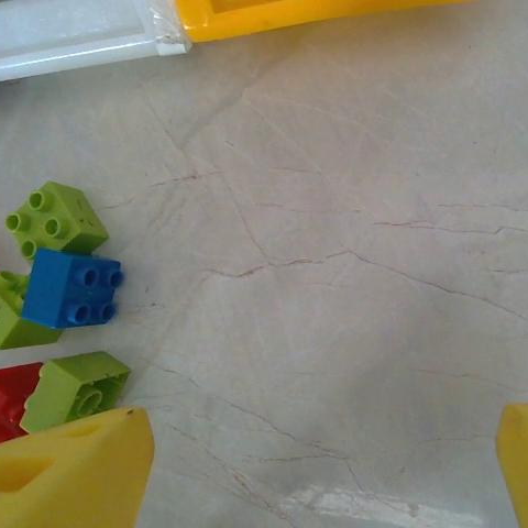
Identify whether the blue brick seen at <70, 286> is left or right of the gripper in the image.
Answer: Left
Estimate depth: the blue brick seen at <70, 286>. Give it in centimeters.
Answer: Roughly 18.4 cm
